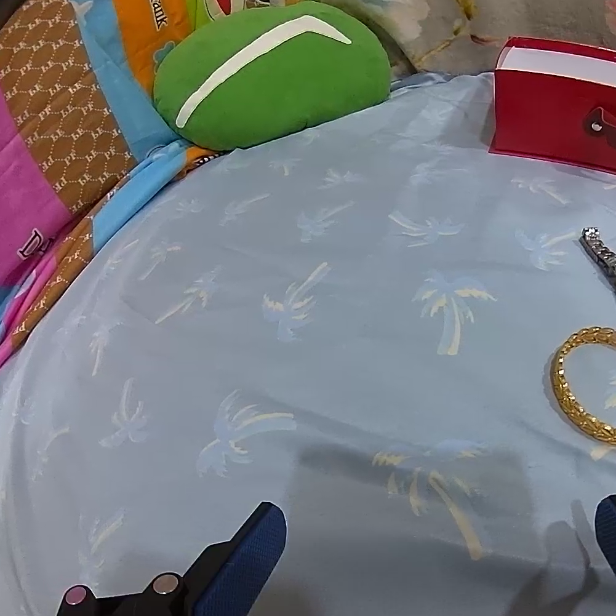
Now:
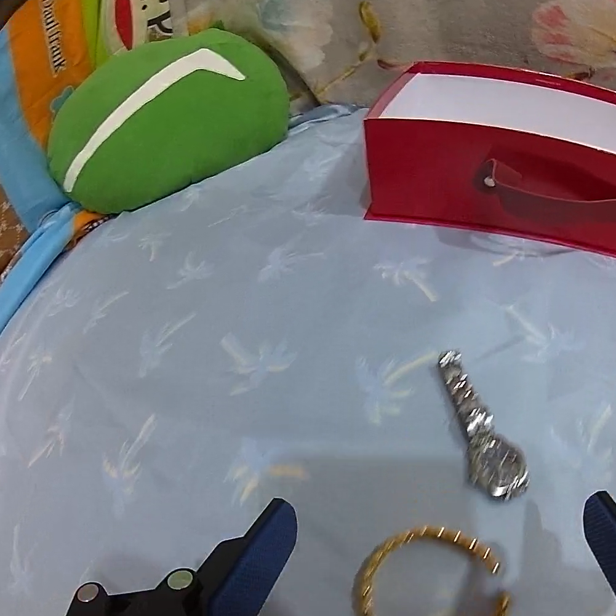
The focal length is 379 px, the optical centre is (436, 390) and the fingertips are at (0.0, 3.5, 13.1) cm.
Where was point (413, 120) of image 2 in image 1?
[534, 73]
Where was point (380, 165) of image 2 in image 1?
[504, 108]
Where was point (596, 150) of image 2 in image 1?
out of view
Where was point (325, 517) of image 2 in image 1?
[511, 327]
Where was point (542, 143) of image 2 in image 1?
out of view
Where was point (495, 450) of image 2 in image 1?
out of view
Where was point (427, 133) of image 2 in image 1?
[545, 84]
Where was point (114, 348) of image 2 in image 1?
[264, 228]
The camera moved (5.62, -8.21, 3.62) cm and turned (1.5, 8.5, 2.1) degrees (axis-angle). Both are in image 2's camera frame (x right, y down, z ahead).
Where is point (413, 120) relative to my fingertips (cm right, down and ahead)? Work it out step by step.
In image 1: (534, 73)
Lens distortion: too large to triangulate
Depth ≈ 21.3 cm
Right of the camera ≈ -1.6 cm
Down from the camera ≈ -18.6 cm
Offset = (right, down, depth) − fingertips = (-1.6, -18.6, 21.3) − (0.0, 3.5, 13.1) = (-1.6, -22.1, 8.2) cm
Would closing now pinch that exact spot? no
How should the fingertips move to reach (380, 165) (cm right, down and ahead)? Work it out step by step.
In image 1: (504, 108)
Lens distortion: too large to triangulate
Depth ≈ 24.8 cm
Right of the camera ≈ -4.3 cm
Down from the camera ≈ -17.0 cm
Offset = (right, down, depth) − fingertips = (-4.3, -17.0, 24.8) − (0.0, 3.5, 13.1) = (-4.3, -20.5, 11.7) cm
Would closing now pinch that exact spot? no
